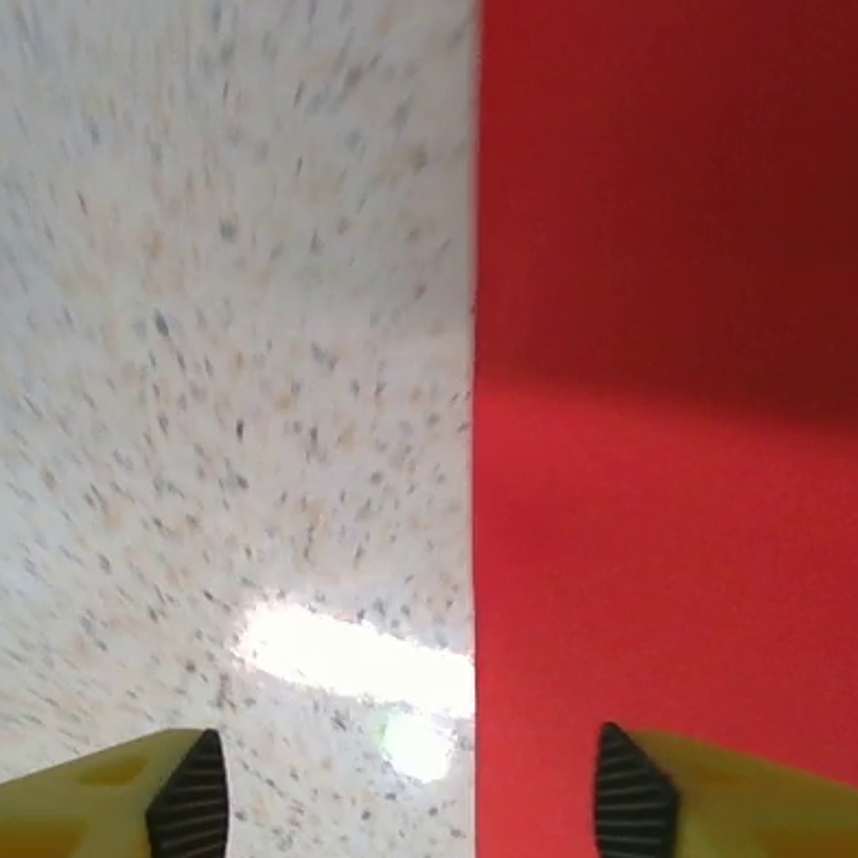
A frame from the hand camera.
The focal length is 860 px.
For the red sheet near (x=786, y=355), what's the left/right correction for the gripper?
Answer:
Right by 0.064 metres
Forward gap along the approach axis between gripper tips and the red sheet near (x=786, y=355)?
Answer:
0.070 metres
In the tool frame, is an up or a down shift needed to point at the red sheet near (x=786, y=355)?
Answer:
Up
